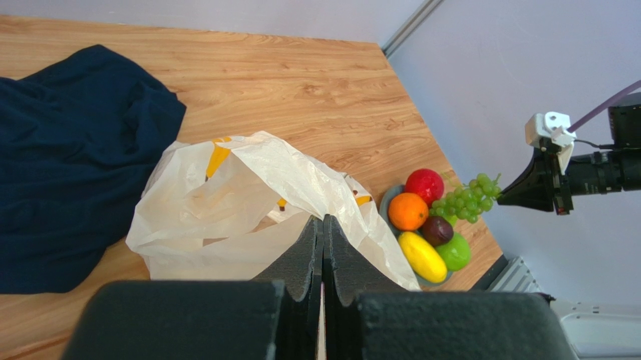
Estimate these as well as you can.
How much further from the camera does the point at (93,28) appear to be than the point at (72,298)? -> roughly 15.3 centimeters
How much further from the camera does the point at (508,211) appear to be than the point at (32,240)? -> roughly 55.8 centimeters
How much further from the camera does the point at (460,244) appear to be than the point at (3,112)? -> roughly 28.0 centimeters
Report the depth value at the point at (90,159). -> roughly 39.1 centimeters
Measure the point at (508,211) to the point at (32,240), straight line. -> roughly 97.4 centimeters
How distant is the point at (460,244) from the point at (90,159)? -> roughly 61.8 centimeters
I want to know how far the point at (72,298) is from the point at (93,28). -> roughly 40.9 centimeters
